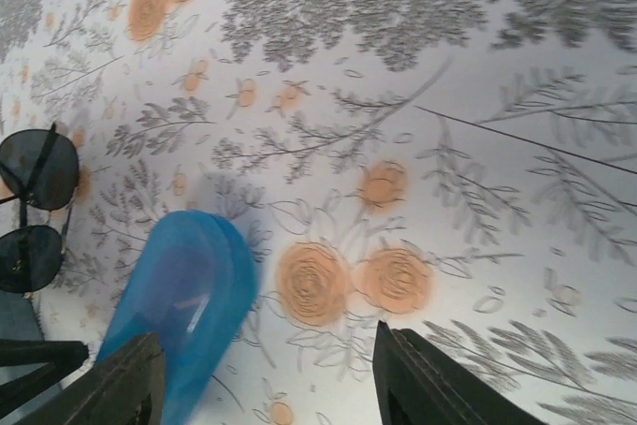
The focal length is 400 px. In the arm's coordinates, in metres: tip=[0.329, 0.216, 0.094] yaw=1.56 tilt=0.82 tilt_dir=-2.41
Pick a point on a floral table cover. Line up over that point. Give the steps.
Floral table cover: at (411, 126)
Where the gripper would land: (401, 316)
Offset right in the image ≈ 0.009 m
Offset up in the image ≈ 0.076 m
Image right, in the arm's axes = (cos(yaw), sin(yaw)) = (cos(1.56), sin(1.56)) = (0.011, 1.000)
Image up, in the arm's axes = (-sin(yaw), cos(yaw)) = (-1.000, 0.011)
Move = offset right × image right + offset up × image up = 0.009 × (0.011, 1.000) + 0.076 × (-1.000, 0.011) = (-0.076, 0.010) m
New position = tip + move = (0.329, 0.216) + (-0.076, 0.010) = (0.253, 0.226) m
Distance to move = √((-0.076)² + 0.010²) = 0.077 m
Already lined up (within 0.02 m)? 0.077 ≥ 0.02, so no
